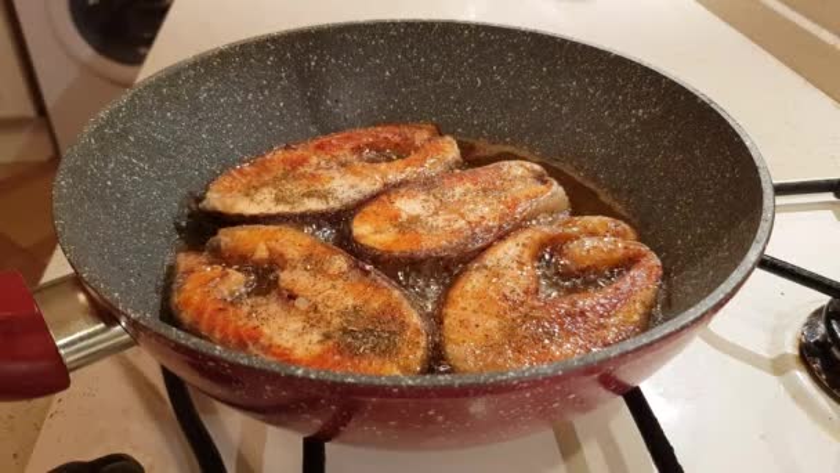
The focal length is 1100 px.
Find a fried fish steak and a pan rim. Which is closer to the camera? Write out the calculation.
Fried fish steak: at (332, 170), depth ≈ 53.6 cm
Pan rim: at (445, 379), depth ≈ 36.9 cm
Depths: 36.9 < 53.6
Answer: pan rim
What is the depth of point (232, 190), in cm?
52.1
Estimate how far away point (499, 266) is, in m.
0.480
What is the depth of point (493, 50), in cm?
57.5
